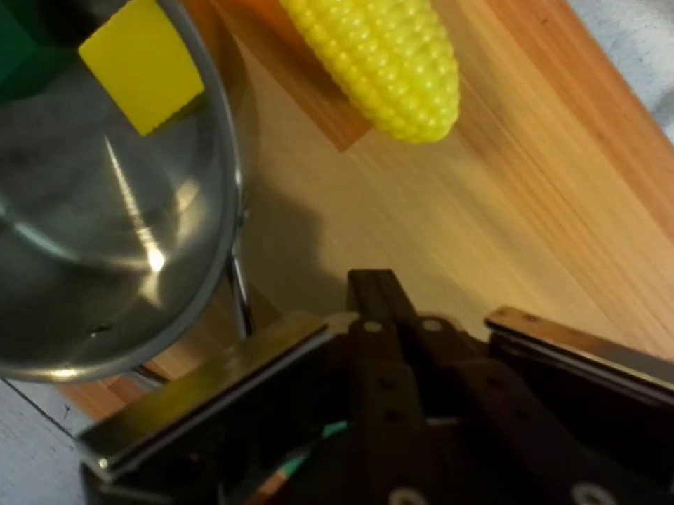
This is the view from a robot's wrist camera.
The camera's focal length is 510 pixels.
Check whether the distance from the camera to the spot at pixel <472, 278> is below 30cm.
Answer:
Yes.
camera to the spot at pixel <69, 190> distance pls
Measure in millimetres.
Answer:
187mm.
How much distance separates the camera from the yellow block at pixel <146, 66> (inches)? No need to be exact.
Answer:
6in.
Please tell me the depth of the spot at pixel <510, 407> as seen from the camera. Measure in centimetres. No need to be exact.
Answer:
9cm.
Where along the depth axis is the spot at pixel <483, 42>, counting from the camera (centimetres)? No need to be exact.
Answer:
16cm.
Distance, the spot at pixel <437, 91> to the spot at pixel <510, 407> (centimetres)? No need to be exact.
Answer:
8cm.
